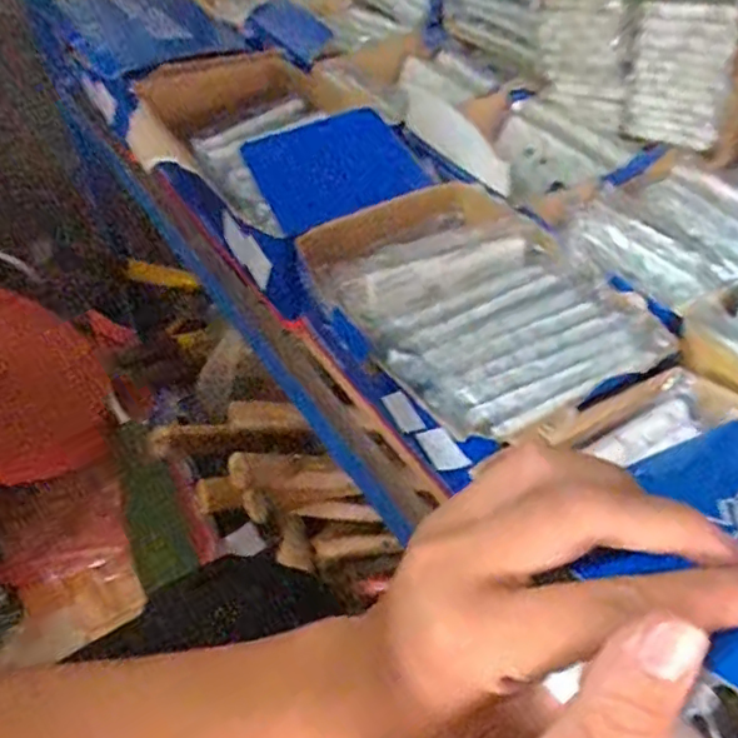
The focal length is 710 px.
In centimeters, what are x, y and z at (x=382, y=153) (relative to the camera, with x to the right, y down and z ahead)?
(1.1, -17.6, 57.6)

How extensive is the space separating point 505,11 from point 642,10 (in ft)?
0.71

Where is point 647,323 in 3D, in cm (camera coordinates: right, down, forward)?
(16.6, -2.7, 42.1)

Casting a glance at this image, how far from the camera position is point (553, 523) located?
20.1 cm

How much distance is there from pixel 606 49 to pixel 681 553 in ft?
1.58

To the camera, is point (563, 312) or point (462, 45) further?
point (462, 45)

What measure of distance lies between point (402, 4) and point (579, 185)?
1.227ft

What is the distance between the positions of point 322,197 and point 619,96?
0.854 ft

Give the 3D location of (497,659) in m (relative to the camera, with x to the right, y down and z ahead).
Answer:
(0.036, 0.081, 0.197)

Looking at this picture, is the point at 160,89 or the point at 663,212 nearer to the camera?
the point at 663,212

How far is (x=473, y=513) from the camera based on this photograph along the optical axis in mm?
219

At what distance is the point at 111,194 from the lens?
3.027 ft

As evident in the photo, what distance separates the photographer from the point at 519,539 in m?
0.20

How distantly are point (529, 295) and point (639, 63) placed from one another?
0.24 metres

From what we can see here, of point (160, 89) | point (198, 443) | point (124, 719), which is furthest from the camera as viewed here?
point (198, 443)

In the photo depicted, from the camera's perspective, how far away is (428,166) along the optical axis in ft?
1.96

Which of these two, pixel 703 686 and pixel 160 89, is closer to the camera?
pixel 703 686

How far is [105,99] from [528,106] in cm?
41.1

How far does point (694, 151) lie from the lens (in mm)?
560

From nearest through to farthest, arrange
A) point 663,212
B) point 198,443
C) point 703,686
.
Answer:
point 703,686 < point 663,212 < point 198,443

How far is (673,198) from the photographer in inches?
21.48

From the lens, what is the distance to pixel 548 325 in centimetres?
43.3

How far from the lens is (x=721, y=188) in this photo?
55.0 cm
